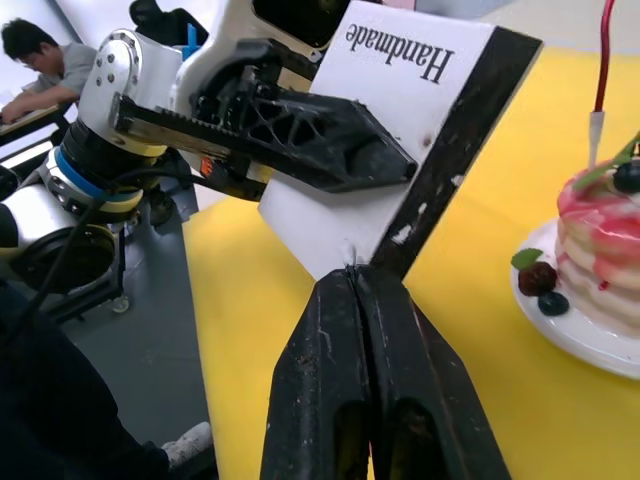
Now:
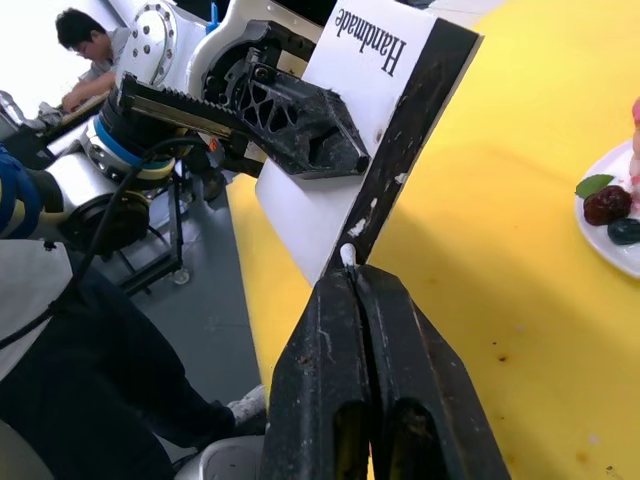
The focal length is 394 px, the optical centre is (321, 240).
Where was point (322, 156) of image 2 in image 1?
moved
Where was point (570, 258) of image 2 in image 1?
[506, 324]
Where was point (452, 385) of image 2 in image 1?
on the gripper
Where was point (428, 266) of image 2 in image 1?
hidden
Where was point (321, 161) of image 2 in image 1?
moved
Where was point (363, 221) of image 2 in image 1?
moved
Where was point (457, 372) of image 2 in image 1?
on the gripper
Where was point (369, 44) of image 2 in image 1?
moved
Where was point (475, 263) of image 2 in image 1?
hidden
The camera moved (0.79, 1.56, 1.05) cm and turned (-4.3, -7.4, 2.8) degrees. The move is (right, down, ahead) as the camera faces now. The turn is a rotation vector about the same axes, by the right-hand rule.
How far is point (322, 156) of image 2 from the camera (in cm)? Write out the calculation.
In image 1: it moved, so can't triangulate
Depth ≈ 10.9 cm
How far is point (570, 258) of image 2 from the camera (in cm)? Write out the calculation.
In image 1: (506, 324)
Lens distortion: small
Corrected for the turn = (506, 324) rotated by (4.3, 7.4, -2.8) degrees = (573, 288)
Parallax in y = 288 - 258 = 30 px
Pixels from centre = 288 - 240 = 48 px
Depth = (focal length * move down - pixels from centre * move ahead) / parallax = (394 * 1.56 - 48 * 1.05) / 30 = (614.64 - 50.4) / 30 = 564.24 / 30 = 18.8 cm
